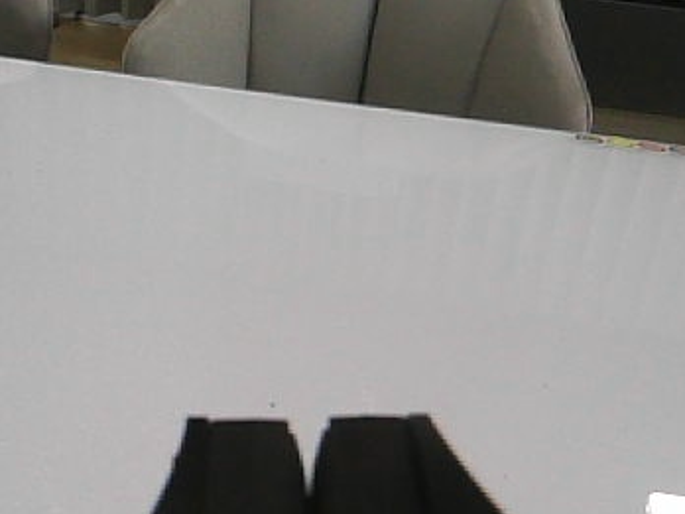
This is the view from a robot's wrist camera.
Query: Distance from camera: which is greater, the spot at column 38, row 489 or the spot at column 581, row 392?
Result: The spot at column 581, row 392.
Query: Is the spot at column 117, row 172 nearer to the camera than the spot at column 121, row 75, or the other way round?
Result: The spot at column 117, row 172.
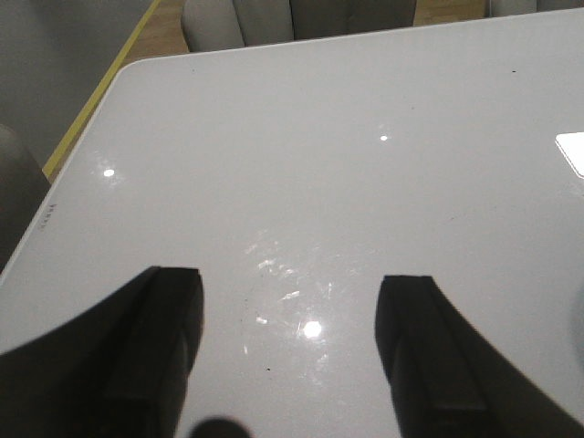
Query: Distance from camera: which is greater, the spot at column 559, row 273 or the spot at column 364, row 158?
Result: The spot at column 364, row 158.
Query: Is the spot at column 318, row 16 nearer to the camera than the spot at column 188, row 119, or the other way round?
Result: The spot at column 188, row 119.
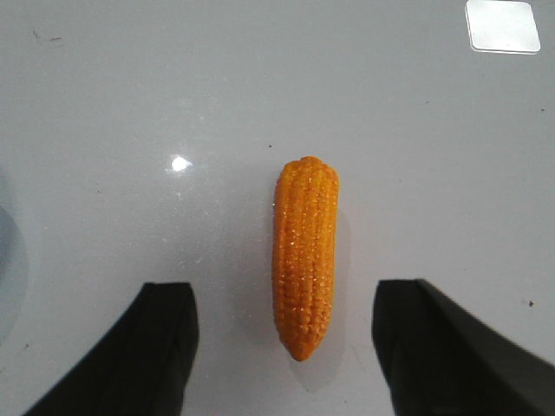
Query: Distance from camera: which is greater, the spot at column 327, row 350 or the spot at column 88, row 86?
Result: The spot at column 88, row 86.
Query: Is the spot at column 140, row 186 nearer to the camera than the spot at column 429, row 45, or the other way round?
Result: The spot at column 140, row 186.
